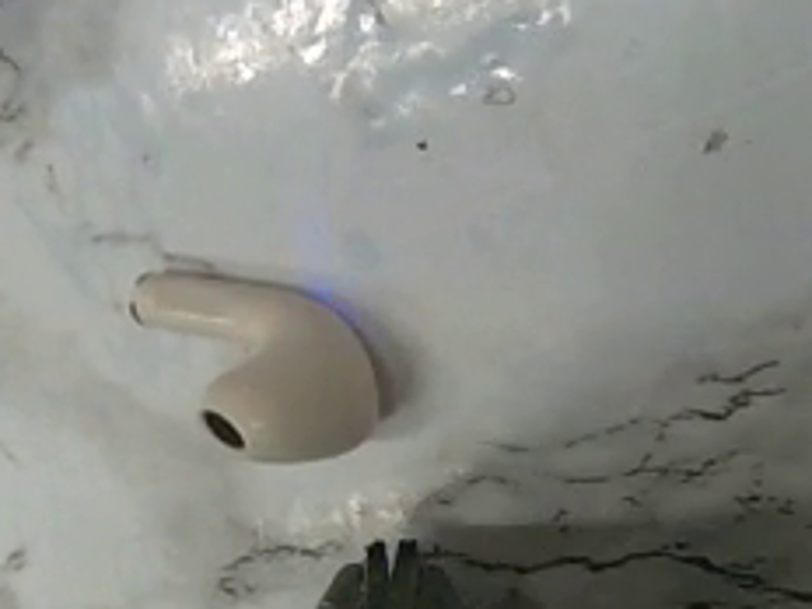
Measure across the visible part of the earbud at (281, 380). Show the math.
True size ≈ 2.4 cm
Endpoints: (215, 278), (331, 458)
Apparent size = √((331 − 215)² + (458 − 278)²) = 214 px
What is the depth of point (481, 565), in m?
0.15
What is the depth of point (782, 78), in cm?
12.0
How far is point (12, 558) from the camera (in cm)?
17.7
